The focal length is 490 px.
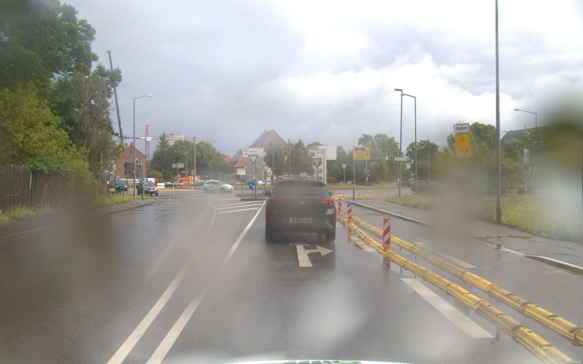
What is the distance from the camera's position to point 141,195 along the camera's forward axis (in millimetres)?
49909

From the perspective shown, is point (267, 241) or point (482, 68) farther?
point (482, 68)

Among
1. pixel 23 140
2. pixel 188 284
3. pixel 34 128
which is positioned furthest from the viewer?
pixel 34 128

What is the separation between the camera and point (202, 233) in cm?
1453

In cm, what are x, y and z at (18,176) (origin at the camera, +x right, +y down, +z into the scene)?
(-1122, -10, 1980)

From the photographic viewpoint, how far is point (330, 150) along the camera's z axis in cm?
4284

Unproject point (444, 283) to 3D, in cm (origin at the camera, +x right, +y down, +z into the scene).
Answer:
(217, 146, 719)

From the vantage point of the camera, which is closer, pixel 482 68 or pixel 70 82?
pixel 482 68

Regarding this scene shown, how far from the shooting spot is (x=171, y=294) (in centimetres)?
660

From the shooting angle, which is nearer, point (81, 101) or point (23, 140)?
point (23, 140)

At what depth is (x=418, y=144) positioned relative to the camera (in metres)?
19.0

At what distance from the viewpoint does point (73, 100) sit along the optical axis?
3151 cm

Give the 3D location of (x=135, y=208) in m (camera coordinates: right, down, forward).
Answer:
(-9.86, 1.72, 30.14)

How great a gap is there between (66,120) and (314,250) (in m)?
25.9

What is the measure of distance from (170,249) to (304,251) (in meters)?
3.01

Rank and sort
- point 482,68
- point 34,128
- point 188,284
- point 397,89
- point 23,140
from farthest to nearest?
point 397,89 → point 34,128 → point 23,140 → point 482,68 → point 188,284

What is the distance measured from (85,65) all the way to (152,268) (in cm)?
3345

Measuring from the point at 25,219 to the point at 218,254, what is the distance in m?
12.9

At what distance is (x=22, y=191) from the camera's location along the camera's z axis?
20.1 meters

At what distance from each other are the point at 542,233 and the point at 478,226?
7.21ft

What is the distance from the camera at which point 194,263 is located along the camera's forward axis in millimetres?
9143

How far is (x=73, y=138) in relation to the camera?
1301 inches

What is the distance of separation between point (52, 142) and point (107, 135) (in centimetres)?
676
